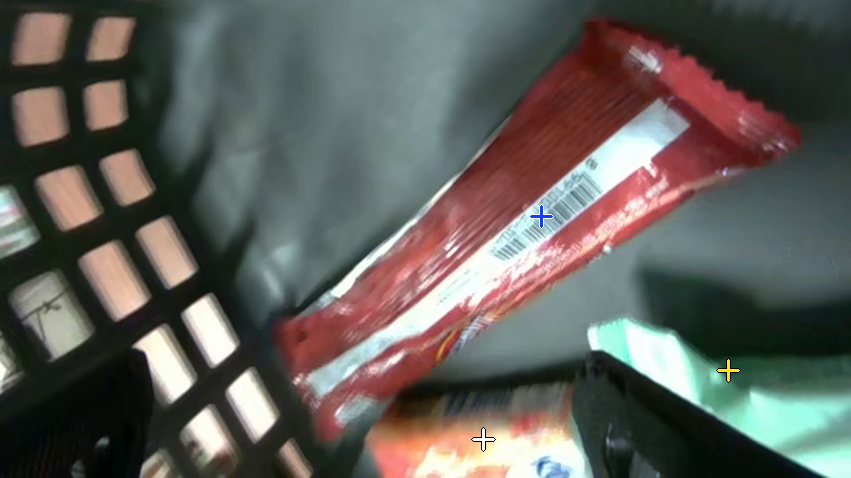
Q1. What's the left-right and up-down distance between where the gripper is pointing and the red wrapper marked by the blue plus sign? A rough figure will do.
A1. right: 2 inches; up: 1 inch

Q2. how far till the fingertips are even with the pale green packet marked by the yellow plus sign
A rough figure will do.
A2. around 1 inch

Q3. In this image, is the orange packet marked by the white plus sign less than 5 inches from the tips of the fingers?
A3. yes

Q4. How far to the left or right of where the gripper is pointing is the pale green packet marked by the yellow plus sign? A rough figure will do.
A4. right: 4 inches

